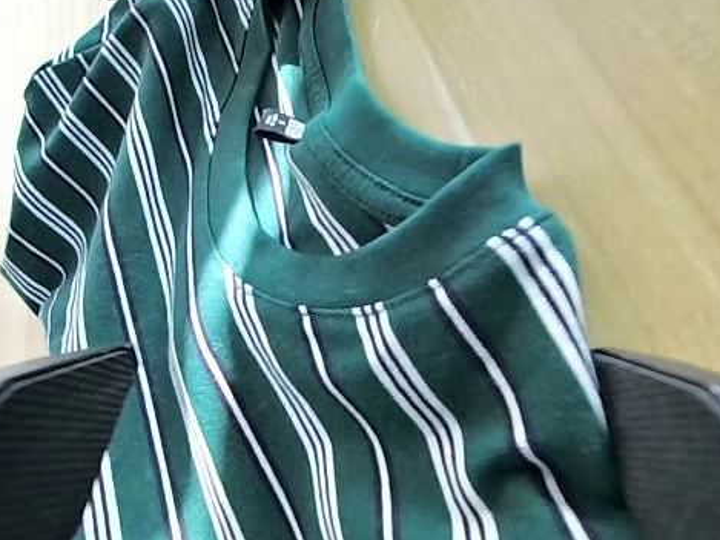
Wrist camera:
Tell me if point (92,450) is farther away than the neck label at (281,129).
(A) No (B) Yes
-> A
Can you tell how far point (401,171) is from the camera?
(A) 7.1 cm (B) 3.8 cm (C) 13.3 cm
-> C
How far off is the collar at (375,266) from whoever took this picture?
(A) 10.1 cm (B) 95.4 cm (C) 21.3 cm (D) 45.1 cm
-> A
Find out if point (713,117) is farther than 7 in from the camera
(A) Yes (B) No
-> B
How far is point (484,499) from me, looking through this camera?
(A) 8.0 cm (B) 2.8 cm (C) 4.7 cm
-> A
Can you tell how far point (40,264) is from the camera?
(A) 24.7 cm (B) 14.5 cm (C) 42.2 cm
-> A
